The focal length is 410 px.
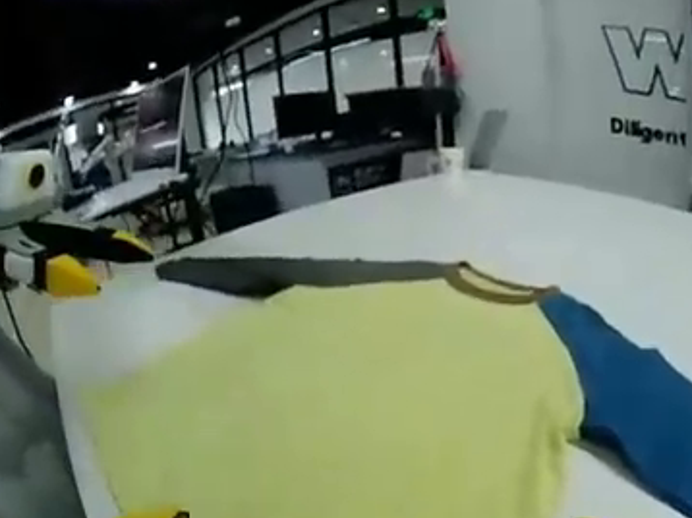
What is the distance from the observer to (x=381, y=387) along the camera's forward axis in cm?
29.1

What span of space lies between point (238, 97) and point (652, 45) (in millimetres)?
5243

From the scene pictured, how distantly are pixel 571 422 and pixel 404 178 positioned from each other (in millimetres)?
2517

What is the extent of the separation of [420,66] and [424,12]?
58.0cm

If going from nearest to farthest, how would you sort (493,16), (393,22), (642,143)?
(642,143) < (493,16) < (393,22)

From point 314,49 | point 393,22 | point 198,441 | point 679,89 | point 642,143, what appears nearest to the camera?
point 198,441

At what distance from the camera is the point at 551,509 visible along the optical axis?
16.9 cm

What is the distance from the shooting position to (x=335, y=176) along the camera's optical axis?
243.5 centimetres

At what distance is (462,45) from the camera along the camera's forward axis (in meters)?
2.492

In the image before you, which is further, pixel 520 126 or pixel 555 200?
pixel 520 126

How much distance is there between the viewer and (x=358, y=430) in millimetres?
252

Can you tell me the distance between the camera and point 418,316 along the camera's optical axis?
1.269 feet

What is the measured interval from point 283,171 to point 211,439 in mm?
2488

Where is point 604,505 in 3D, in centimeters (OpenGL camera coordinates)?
(14.5, -13.0, -16.2)

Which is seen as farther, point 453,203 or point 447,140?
point 447,140

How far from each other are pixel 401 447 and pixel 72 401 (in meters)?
0.319

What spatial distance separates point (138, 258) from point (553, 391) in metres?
0.373

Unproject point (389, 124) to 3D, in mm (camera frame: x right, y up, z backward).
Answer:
(329, 1081, -3124)

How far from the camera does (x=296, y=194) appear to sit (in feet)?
8.590

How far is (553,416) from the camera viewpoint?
229mm

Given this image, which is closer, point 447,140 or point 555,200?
point 555,200

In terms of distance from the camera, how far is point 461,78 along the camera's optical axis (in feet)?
8.466

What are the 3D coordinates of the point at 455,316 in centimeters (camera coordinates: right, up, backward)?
(10.5, -5.3, -37.8)
